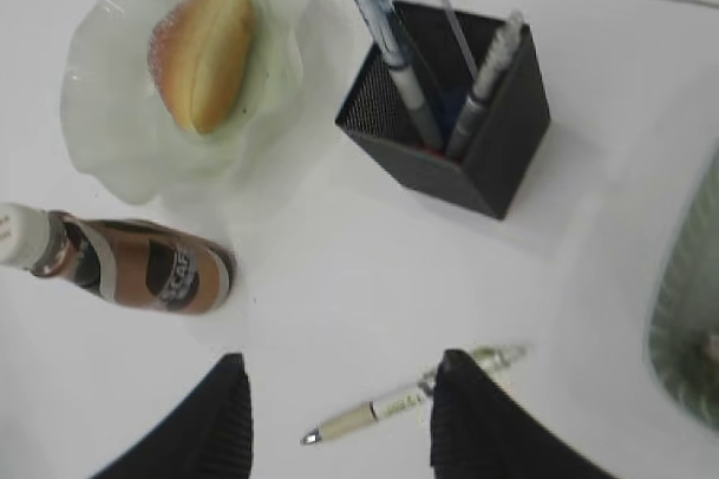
How far left or right of the fingertips is the pen holder at pixel [450, 102]? [inches]
3.0 in right
Moving forward 20 in along where it's aimed, does the hand stay short of the pen holder at pixel [450, 102]? Yes or no?
No
How much do I need to move up or down, in my own frame, to center the gripper on the pen holder at pixel [450, 102]? [inches]
0.2 in up
